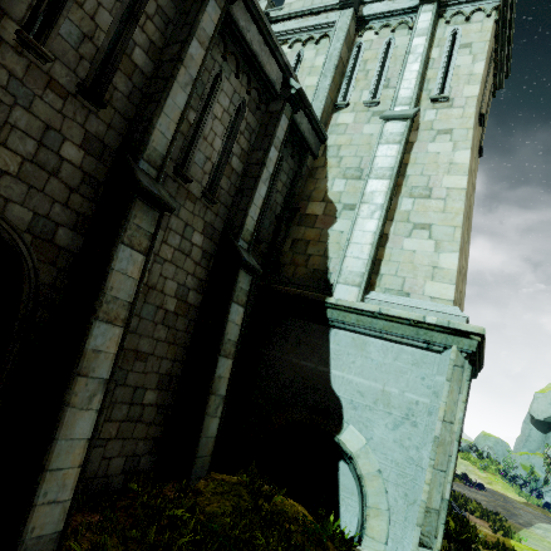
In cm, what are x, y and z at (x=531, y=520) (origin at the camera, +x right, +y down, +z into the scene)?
(1252, 1197, 2102)

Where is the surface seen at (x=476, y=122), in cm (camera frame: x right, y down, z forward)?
(561, -433, 1144)

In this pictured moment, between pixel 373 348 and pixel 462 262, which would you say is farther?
pixel 462 262

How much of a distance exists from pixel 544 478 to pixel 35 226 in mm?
40674

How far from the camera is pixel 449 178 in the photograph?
33.9ft

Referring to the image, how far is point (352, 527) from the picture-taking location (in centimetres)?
870

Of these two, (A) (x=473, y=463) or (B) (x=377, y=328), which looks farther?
(A) (x=473, y=463)

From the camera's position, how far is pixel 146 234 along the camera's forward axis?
6166mm

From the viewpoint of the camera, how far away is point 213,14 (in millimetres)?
7122

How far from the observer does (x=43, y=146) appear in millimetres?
5270

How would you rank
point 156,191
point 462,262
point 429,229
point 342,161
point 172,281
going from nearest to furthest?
point 156,191
point 172,281
point 429,229
point 462,262
point 342,161

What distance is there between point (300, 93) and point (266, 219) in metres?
3.23

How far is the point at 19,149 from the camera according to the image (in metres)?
5.00

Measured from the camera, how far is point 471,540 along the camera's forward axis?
10546 mm

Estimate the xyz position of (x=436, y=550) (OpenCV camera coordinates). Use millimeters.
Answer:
(2948, 5065, 7833)

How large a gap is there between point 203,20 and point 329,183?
232 inches

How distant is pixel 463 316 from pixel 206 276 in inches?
217

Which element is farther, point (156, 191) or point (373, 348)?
point (373, 348)

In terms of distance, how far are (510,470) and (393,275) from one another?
36.4 metres

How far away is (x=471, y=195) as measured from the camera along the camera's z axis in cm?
1198

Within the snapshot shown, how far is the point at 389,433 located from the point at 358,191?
6218 mm

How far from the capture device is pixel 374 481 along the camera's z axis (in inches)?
334

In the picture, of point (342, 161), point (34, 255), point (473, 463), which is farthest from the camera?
point (473, 463)
